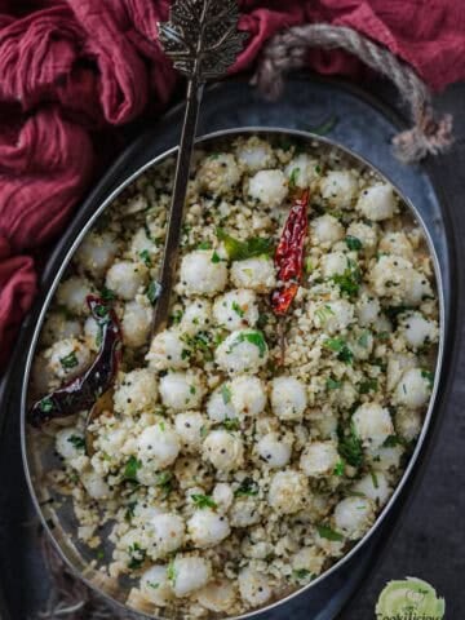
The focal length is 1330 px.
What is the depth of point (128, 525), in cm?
52.3
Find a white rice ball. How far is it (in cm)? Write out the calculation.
Position in the image: (242, 351)
Edges: (216, 361), (266, 344)
Size in the image = √((266 - 216)² + (361 - 344)²) = 53 px
True size ≈ 2.0 cm
Distance = focal length × true size / size in the image = 1330 × 2.0 / 53 = 50.2 cm
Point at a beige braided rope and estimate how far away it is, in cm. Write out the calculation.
Position in the image: (371, 57)
Edges: (275, 36), (451, 129)
Size in the image = √((451 - 275)² + (129 - 36)²) = 199 px
True size ≈ 7.7 cm
Distance = focal length × true size / size in the image = 1330 × 7.7 / 199 = 51.5 cm
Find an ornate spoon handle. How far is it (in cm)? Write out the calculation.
Position in the image: (178, 206)
Edges: (153, 335), (194, 79)
Size in the image = √((194 - 153)² + (335 - 79)²) = 259 px
True size ≈ 9.9 cm
Distance = focal length × true size / size in the image = 1330 × 9.9 / 259 = 50.8 cm
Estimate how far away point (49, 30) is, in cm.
51.6
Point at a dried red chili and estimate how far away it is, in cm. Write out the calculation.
Position in the image: (91, 376)
Edges: (38, 426), (118, 320)
Size in the image = √((118 - 38)² + (426 - 320)²) = 133 px
True size ≈ 5.1 cm
Distance = focal length × true size / size in the image = 1330 × 5.1 / 133 = 51.0 cm
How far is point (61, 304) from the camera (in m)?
0.517
